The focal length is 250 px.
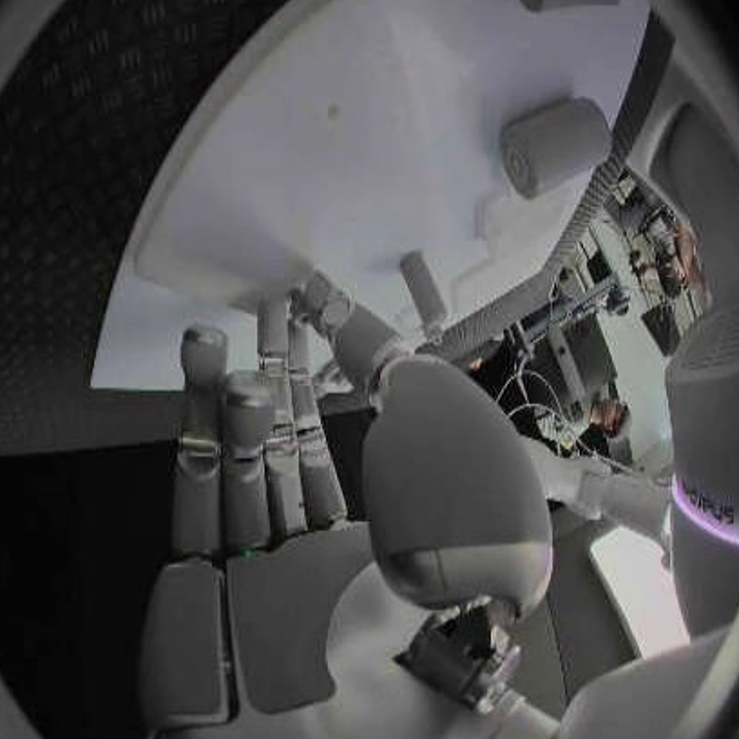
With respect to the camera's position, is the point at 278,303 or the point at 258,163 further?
the point at 278,303

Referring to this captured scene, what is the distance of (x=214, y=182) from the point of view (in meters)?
0.060

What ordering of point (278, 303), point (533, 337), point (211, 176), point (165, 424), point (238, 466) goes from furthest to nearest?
point (533, 337) > point (165, 424) > point (278, 303) > point (238, 466) > point (211, 176)

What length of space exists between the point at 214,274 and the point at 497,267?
0.835 ft

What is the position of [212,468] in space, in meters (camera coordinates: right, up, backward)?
(-0.059, -0.030, -0.076)

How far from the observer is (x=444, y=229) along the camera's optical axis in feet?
0.497

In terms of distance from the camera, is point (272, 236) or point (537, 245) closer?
point (272, 236)

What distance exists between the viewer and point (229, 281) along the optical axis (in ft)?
0.319

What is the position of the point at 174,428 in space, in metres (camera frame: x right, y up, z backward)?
(-0.231, -0.054, -0.227)

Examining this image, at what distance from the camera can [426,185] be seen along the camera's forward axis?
0.369 ft

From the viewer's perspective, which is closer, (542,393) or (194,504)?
(194,504)

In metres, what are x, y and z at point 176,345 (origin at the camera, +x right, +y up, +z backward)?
(-0.120, 0.014, -0.122)

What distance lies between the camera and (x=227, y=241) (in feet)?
0.266

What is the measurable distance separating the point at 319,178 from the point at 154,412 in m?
0.227

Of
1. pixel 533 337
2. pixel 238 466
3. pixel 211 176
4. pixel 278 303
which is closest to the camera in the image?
pixel 211 176

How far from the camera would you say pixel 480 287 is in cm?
26.7

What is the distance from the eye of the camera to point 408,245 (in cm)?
15.0

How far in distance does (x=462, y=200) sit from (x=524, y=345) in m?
1.257

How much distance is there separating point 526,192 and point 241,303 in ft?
0.508

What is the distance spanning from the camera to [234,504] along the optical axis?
0.253 ft

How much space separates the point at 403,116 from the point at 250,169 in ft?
0.194

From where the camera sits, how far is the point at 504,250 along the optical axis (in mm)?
205

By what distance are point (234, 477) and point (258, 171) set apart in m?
0.090
